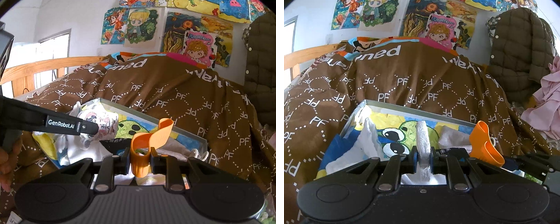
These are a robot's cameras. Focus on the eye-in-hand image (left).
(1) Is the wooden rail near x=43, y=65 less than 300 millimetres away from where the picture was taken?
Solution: nope
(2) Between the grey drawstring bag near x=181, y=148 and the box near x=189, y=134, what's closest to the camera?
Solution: grey drawstring bag
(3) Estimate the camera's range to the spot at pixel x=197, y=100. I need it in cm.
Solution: 39.7
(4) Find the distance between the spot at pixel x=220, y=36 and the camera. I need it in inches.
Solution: 25.0
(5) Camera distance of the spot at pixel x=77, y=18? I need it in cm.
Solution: 94.5
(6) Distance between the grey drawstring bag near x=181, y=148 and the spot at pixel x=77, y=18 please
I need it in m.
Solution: 1.567
